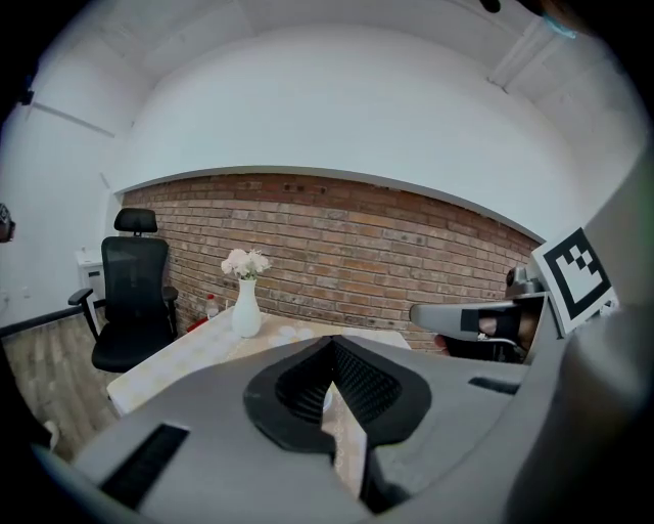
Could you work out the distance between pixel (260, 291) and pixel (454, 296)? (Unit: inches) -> 44 inches
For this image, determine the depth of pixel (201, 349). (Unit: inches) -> 13 inches or so.
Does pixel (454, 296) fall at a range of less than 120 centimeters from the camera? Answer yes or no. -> yes
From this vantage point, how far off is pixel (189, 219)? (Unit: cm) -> The camera is 82 centimeters from pixel (189, 219).
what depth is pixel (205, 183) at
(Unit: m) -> It's roughly 0.79 meters from the lens.
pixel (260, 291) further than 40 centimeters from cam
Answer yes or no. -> yes
